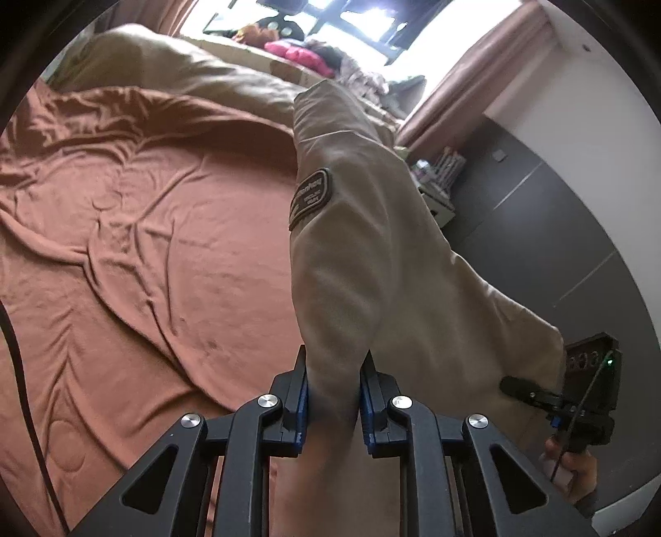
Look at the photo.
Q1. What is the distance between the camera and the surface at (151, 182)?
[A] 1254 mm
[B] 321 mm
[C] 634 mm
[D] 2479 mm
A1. [B] 321 mm

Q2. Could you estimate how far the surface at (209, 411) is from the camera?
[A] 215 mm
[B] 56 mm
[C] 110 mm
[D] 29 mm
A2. [A] 215 mm

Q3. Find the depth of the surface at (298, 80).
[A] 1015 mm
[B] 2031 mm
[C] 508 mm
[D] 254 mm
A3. [A] 1015 mm

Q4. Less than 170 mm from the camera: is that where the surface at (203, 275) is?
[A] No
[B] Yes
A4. [A] No

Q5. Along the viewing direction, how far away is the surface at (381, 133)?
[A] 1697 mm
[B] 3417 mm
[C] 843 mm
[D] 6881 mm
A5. [C] 843 mm

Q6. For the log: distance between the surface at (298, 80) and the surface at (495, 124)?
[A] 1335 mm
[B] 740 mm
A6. [A] 1335 mm

